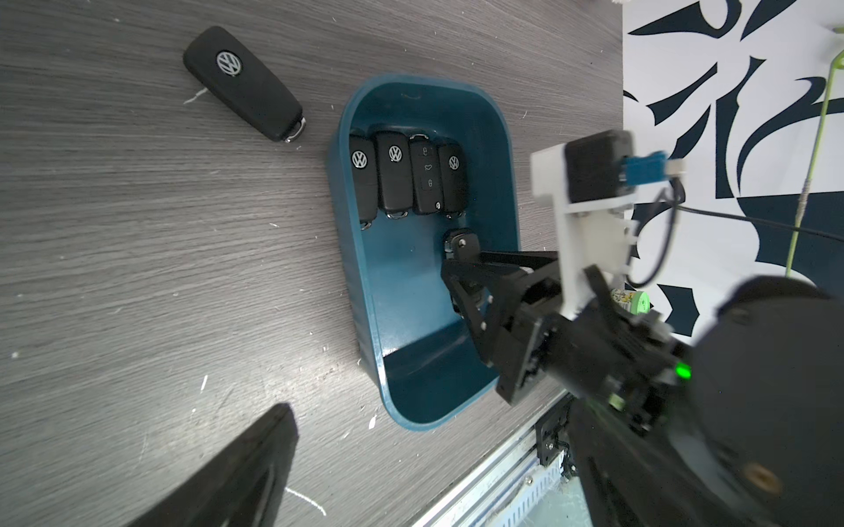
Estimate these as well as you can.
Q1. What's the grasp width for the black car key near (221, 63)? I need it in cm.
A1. About 3.5 cm.

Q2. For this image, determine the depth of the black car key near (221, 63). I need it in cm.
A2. Close to 17.9 cm.

